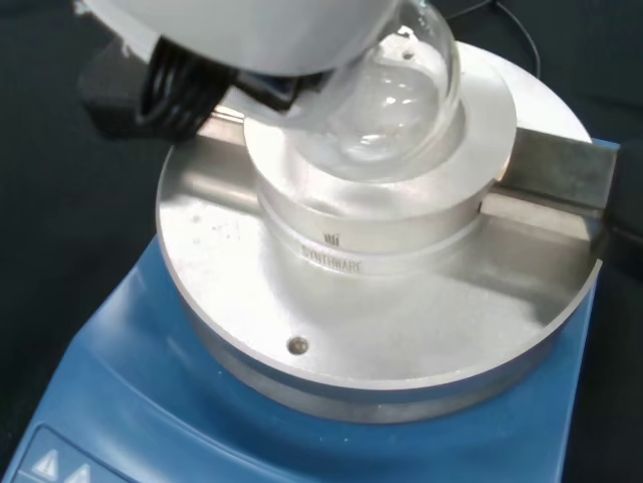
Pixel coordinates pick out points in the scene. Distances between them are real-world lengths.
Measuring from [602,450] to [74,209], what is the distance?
267 mm

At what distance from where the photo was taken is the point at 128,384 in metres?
0.199

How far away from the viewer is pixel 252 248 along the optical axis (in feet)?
0.616

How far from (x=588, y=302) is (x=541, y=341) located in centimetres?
5.3

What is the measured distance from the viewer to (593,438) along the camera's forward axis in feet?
0.790

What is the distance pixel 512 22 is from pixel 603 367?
0.226 m

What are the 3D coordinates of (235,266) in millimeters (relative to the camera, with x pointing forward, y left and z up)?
(185, 27, -7)

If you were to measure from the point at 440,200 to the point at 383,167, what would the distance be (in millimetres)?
18

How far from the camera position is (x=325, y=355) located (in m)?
0.167

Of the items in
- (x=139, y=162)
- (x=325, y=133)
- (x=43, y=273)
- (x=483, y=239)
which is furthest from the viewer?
(x=139, y=162)

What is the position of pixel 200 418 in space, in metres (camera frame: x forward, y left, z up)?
(0.192, 0.039, -0.055)

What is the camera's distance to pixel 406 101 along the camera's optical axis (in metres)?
0.158

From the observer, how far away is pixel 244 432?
0.620 feet

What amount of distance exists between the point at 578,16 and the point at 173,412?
13.32 inches

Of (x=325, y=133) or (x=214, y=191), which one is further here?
(x=214, y=191)

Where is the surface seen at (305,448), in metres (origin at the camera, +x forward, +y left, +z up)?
(0.186, 0.006, -0.062)

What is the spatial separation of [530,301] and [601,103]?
0.215 metres

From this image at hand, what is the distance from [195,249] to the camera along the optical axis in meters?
0.189

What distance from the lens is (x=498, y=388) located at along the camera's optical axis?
0.185 metres

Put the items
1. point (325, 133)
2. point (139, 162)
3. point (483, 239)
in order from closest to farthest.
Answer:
point (325, 133)
point (483, 239)
point (139, 162)

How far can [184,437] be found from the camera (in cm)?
18.8

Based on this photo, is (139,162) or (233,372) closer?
(233,372)

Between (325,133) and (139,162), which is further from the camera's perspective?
(139,162)
